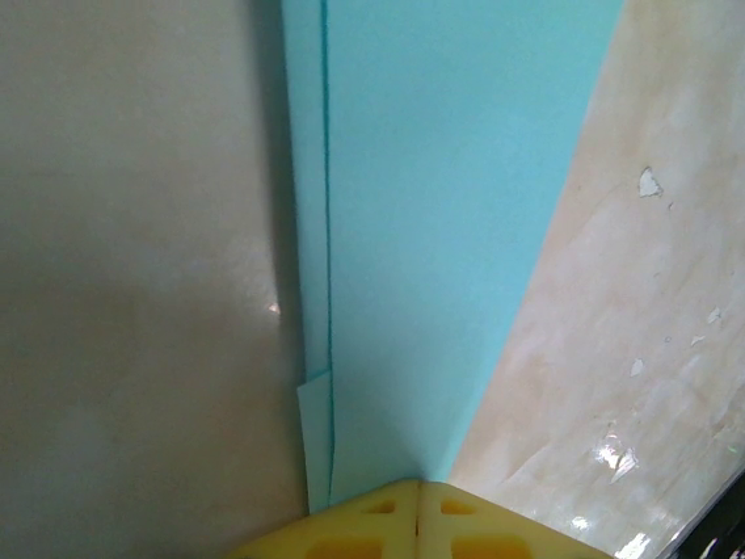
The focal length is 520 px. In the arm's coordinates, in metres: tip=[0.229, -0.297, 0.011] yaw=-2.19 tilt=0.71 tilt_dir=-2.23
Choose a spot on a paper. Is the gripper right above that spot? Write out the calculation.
Paper: at (420, 236)
Spot straight below the gripper: (409, 502)
Gap right in the picture ≈ 0.001 m
Gap up in the picture ≈ 0.051 m
Picture right, in the arm's axes = (cos(yaw), sin(yaw)) = (cos(-2.19), sin(-2.19)) = (-0.580, -0.814)
Picture up, in the arm's axes = (-sin(yaw), cos(yaw)) = (0.814, -0.580)
Move = gap right · picture right + gap up · picture up = 0.001 · (-0.580, -0.814) + 0.051 · (0.814, -0.580) = (0.041, -0.030) m
New position = tip + move = (0.229, -0.297) + (0.041, -0.030) = (0.270, -0.327) m
Length of the move = √(0.041² + (-0.030)²) = 0.051 m
Lined up (within 0.02 m)? 0.051 ≥ 0.02, so no
